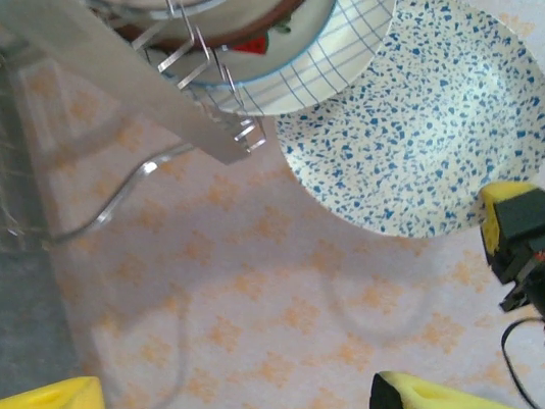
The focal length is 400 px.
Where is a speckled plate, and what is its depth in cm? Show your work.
Location: (446, 116)
Edges: (337, 214), (517, 38)
Size in pixels = sqrt((517 - 337)^2 + (214 - 38)^2) = 252 px
True size ≈ 24.1 cm
Depth = focal length * true size / size in pixels = 400 * 24.1 / 252 = 38.3 cm
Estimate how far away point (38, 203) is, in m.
0.56
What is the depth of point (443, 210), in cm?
36.0
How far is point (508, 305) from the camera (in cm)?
34.4
